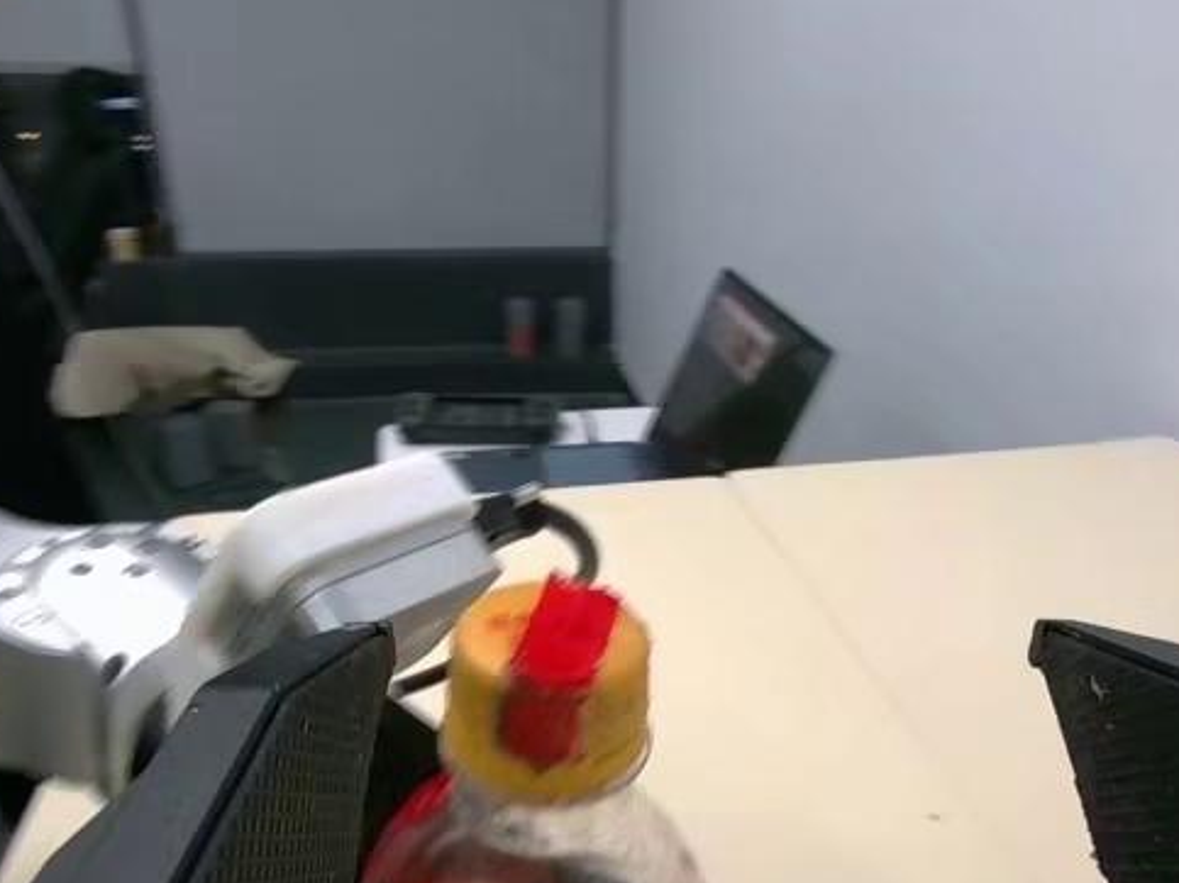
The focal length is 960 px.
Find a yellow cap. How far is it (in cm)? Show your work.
Position in the image: (591, 718)
Edges: (450, 691), (648, 691)
Size in pixels = 648 - 450 = 198 px
Real size ≈ 2.9 cm
Depth = focal length · real size / size in pixels = 960 · 2.9 / 198 = 14.1 cm
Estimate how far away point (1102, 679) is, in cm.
9.1
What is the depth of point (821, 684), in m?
0.498
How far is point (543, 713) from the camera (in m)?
0.135
